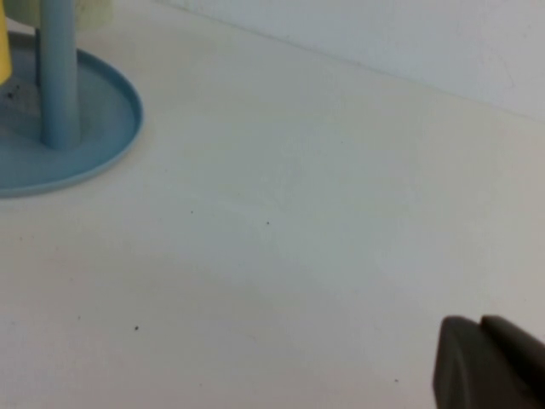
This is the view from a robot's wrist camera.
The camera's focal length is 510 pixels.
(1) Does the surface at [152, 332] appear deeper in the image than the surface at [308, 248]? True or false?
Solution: False.
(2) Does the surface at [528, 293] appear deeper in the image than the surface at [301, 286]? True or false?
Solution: True.
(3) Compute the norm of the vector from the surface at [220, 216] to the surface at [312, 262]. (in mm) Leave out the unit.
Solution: 68
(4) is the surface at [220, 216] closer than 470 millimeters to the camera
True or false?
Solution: True.
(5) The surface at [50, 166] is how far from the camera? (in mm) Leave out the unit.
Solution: 333
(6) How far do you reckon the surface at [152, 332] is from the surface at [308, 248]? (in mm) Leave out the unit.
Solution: 121
